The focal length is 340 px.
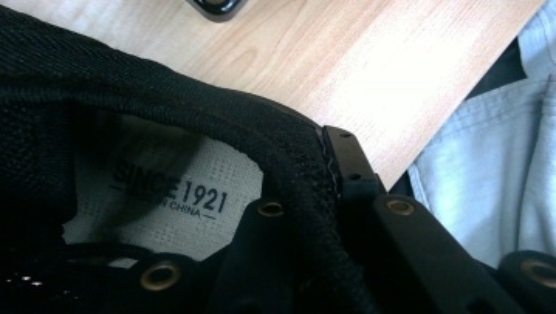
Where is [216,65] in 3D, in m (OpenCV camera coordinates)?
(-0.038, -0.056, 0.210)

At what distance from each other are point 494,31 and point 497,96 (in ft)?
0.272

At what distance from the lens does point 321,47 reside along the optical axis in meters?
0.217

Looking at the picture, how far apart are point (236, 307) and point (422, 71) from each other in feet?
0.710

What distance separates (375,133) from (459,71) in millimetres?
74

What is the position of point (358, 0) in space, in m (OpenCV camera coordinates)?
(0.052, -0.102, 0.216)

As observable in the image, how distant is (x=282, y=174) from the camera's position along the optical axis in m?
0.080

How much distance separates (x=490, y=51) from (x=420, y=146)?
0.084 m

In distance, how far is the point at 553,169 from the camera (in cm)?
24.3

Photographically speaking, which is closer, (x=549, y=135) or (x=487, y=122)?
(x=549, y=135)

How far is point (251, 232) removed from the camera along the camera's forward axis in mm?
74

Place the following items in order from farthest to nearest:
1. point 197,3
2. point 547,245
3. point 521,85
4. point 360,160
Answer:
1. point 521,85
2. point 547,245
3. point 197,3
4. point 360,160

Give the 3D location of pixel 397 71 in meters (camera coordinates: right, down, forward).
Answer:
(0.080, -0.057, 0.223)

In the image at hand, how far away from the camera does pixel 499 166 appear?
0.289 m

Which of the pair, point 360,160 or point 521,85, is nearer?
point 360,160

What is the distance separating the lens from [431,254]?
6.2cm

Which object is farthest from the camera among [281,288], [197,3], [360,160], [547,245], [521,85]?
[521,85]

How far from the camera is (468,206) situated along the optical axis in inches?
11.55

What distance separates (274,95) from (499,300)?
0.591 feet

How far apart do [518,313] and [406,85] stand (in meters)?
0.197

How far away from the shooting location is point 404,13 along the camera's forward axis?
22.1 centimetres

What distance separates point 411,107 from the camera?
22.6 cm

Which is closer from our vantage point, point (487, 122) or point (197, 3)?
point (197, 3)
